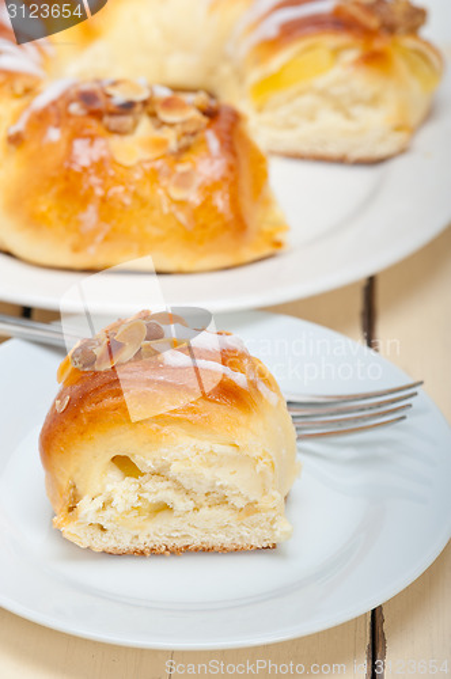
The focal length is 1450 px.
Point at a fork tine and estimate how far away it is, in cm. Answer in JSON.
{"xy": [348, 395], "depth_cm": 49.4}
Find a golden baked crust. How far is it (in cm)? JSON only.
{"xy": [167, 446], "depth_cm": 42.6}
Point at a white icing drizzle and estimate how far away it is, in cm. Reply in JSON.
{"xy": [204, 365], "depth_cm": 43.8}
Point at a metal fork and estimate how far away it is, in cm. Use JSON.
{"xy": [349, 410], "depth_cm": 48.6}
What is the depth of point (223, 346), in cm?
44.9
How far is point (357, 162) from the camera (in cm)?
67.4
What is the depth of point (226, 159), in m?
0.581
